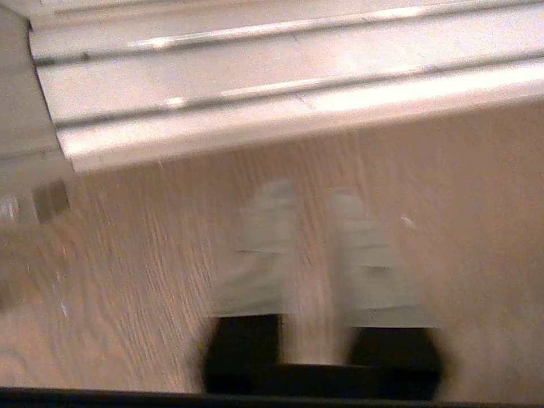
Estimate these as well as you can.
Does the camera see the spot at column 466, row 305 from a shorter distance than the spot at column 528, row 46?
No

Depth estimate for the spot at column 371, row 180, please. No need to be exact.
~0.35 meters

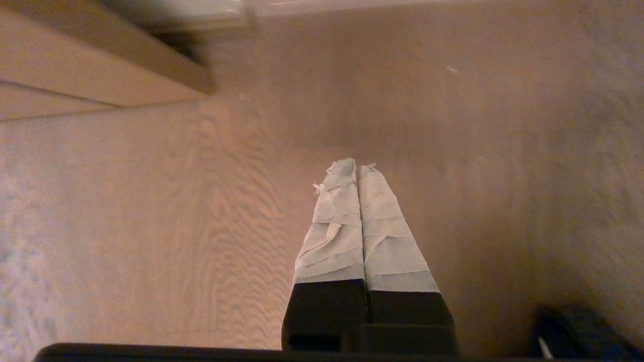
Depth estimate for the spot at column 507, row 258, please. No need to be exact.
~0.55 meters

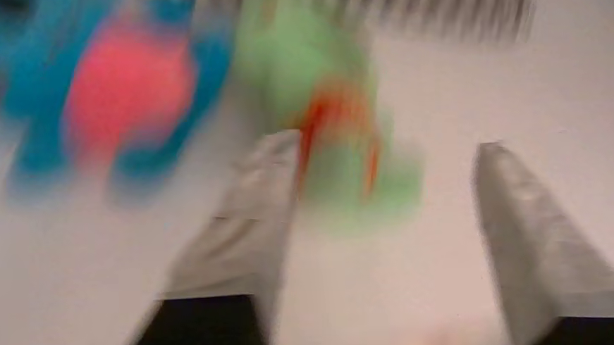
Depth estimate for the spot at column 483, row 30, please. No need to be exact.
~0.46 meters

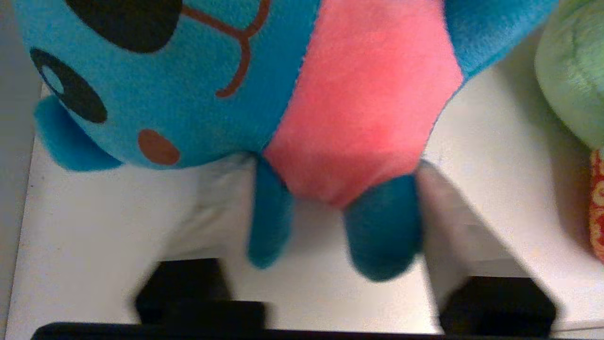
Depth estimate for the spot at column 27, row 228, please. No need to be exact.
~0.13 meters

